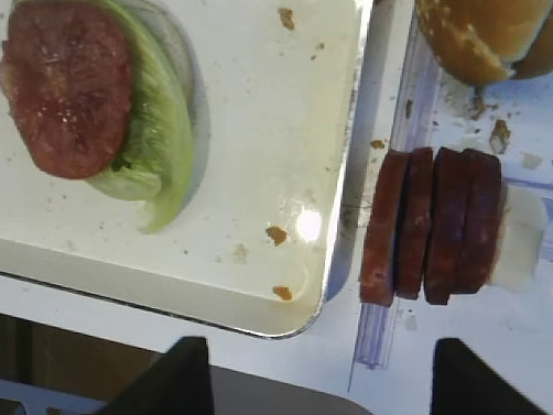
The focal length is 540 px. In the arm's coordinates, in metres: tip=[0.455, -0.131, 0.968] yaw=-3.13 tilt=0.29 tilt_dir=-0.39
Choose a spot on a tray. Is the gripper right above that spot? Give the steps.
Tray: at (277, 87)
Going straight down, the gripper lands at: (379, 268)
Gap right in the image ≈ -0.065 m
Gap up in the image ≈ 0.062 m
Image right, in the arm's axes = (cos(yaw), sin(yaw)) = (cos(-3.13), sin(-3.13)) = (-1.000, -0.012)
Image up, in the arm's axes = (-sin(yaw), cos(yaw)) = (0.012, -1.000)
Move = gap right × image right + gap up × image up = -0.065 × (-1.000, -0.012) + 0.062 × (0.012, -1.000) = (0.066, -0.061) m
Target = tip + move = (0.455, -0.131) + (0.066, -0.061) = (0.521, -0.192) m
Distance to move = √(0.066² + (-0.061)²) = 0.090 m
Lined up (within 0.02 m)? 0.090 ≥ 0.02, so no
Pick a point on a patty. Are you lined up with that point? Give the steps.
Patty: at (66, 76)
Going straight down, the gripper lands at: (379, 268)
Gap right in the image ≈ -0.152 m
Gap up in the image ≈ 0.066 m
Image right, in the arm's axes = (cos(yaw), sin(yaw)) = (cos(-3.13), sin(-3.13)) = (-1.000, -0.012)
Image up, in the arm's axes = (-sin(yaw), cos(yaw)) = (0.012, -1.000)
Move = gap right × image right + gap up × image up = -0.152 × (-1.000, -0.012) + 0.066 × (0.012, -1.000) = (0.153, -0.064) m
Target = tip + move = (0.455, -0.131) + (0.153, -0.064) = (0.608, -0.195) m
Distance to move = √(0.153² + (-0.064)²) = 0.166 m
Lined up (within 0.02 m)? 0.166 ≥ 0.02, so no
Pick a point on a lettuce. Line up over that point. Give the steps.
Lettuce: at (151, 167)
Going straight down, the gripper lands at: (379, 268)
Gap right in the image ≈ -0.122 m
Gap up in the image ≈ 0.023 m
Image right, in the arm's axes = (cos(yaw), sin(yaw)) = (cos(-3.13), sin(-3.13)) = (-1.000, -0.012)
Image up, in the arm's axes = (-sin(yaw), cos(yaw)) = (0.012, -1.000)
Move = gap right × image right + gap up × image up = -0.122 × (-1.000, -0.012) + 0.023 × (0.012, -1.000) = (0.122, -0.022) m
Target = tip + move = (0.455, -0.131) + (0.122, -0.022) = (0.577, -0.153) m
Distance to move = √(0.122² + (-0.022)²) = 0.124 m
Lined up before the move (within 0.02 m)? 0.124 ≥ 0.02, so no
